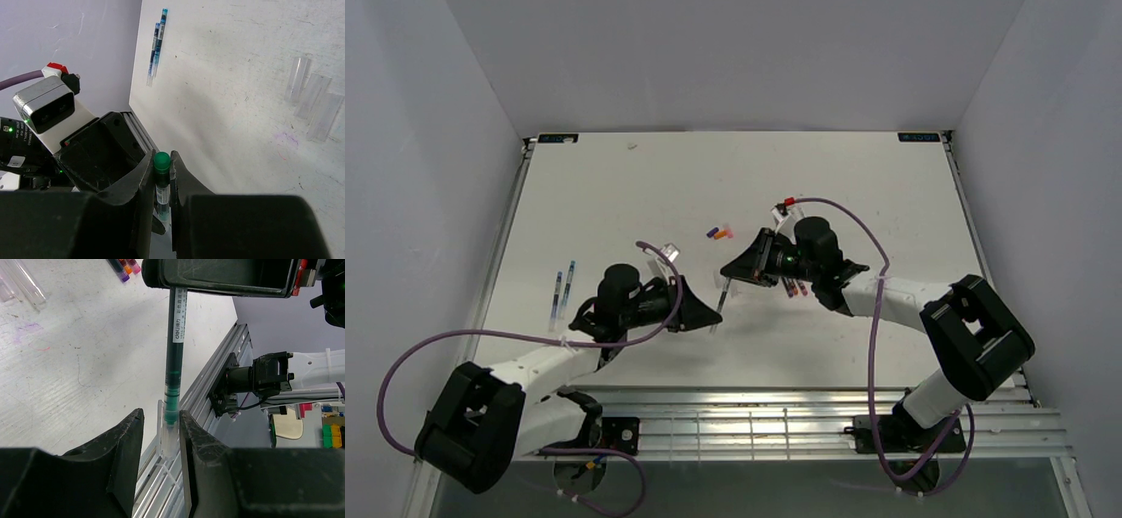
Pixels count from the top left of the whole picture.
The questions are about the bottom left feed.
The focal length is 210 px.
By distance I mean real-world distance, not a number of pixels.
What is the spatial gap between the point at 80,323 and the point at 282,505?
0.774 ft

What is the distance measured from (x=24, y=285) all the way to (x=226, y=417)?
0.459 m

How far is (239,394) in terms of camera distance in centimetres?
60.1

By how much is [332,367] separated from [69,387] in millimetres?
430

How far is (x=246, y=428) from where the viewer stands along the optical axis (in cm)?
64.6

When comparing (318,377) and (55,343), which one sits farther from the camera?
(318,377)

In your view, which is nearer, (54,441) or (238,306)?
(54,441)

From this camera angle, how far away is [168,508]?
1.042ft

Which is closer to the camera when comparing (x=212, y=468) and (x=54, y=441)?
(x=212, y=468)

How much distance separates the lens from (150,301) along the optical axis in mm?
318

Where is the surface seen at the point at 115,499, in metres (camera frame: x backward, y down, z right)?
(-0.070, 0.036, -0.018)

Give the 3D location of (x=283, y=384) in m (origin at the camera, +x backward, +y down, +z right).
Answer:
(-0.421, -0.011, 0.230)

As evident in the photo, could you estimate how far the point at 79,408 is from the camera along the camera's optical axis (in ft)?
0.698

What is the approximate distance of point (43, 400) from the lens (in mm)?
185

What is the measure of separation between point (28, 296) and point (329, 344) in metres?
0.767

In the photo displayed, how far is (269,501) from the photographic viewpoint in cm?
2.9

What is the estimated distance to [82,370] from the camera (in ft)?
0.716
